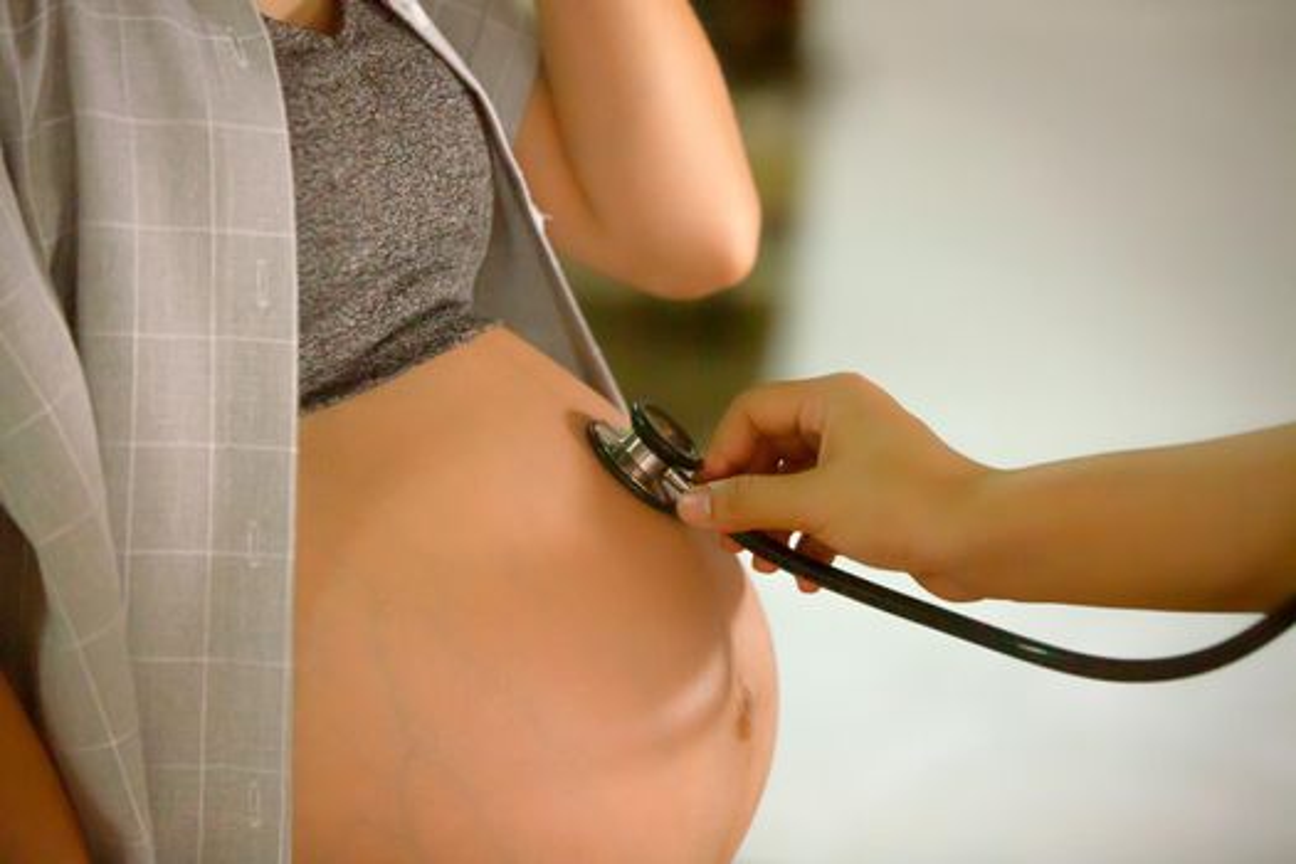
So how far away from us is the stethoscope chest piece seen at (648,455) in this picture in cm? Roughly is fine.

80

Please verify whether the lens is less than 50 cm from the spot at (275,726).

no

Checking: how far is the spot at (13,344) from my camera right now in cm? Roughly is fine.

66

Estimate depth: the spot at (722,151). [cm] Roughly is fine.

89

